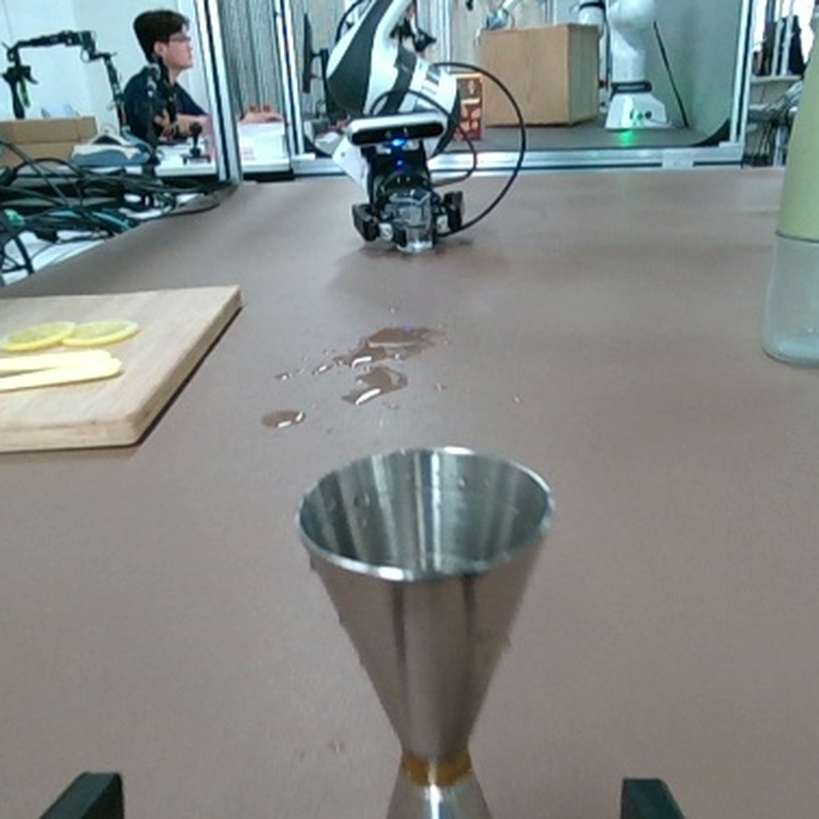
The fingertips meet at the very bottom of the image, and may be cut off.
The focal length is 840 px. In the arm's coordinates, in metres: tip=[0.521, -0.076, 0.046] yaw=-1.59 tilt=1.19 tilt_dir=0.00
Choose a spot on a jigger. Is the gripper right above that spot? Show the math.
Jigger: at (426, 726)
Going straight down, the gripper lands at: (376, 791)
Gap right in the picture: about 0.010 m
Gap up in the picture: about 0.006 m
Picture right, in the arm's axes = (cos(yaw), sin(yaw)) = (cos(-1.59), sin(-1.59)) = (-0.019, -1.000)
Picture up, in the arm's axes = (-sin(yaw), cos(yaw)) = (1.000, -0.019)
Move = gap right * picture right + gap up * picture up = 0.010 * (-0.019, -1.000) + 0.006 * (1.000, -0.019) = (0.006, -0.010) m
Goal = tip + move = (0.521, -0.076) + (0.006, -0.010) = (0.527, -0.086) m
Distance to move = sqrt(0.006^2 + (-0.010)^2) = 0.012 m
Lined up (within 0.02 m)? 0.012 < 0.02, so yes
